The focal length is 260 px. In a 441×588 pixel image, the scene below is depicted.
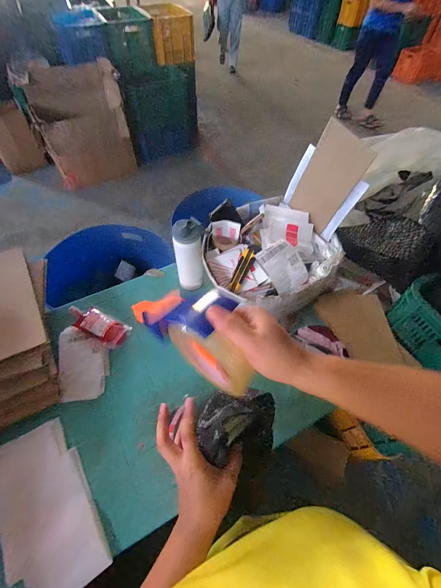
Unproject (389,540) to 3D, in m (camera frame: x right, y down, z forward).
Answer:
(0.211, 0.306, 0.328)

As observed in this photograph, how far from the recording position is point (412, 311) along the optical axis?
63.9 cm

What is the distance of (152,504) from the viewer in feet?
1.760

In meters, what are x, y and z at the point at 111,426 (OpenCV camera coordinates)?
(-0.253, 0.308, 0.612)

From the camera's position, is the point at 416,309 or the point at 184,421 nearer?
the point at 184,421

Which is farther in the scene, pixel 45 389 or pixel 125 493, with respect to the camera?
pixel 45 389

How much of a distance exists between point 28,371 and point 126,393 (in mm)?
219

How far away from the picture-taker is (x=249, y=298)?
65.6cm

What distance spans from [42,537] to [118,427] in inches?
8.32

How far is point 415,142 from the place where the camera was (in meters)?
0.871

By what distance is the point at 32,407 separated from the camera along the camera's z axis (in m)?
0.600

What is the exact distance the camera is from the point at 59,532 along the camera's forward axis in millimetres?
500

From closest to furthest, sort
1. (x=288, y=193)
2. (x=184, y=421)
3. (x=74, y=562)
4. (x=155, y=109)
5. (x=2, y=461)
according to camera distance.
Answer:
(x=184, y=421) → (x=74, y=562) → (x=2, y=461) → (x=288, y=193) → (x=155, y=109)

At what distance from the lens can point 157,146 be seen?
240.3cm

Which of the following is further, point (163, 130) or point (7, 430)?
point (163, 130)

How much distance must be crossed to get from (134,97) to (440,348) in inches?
106.56

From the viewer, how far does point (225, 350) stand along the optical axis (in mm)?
297

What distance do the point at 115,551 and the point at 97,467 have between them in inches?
5.80

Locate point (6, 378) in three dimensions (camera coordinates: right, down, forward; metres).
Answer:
(-0.449, 0.177, 0.553)

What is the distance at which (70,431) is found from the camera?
23.31 inches

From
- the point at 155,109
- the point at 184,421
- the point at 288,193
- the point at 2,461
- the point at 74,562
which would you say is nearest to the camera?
the point at 184,421

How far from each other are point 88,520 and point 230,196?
165.3 centimetres

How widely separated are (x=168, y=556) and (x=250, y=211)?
0.812m
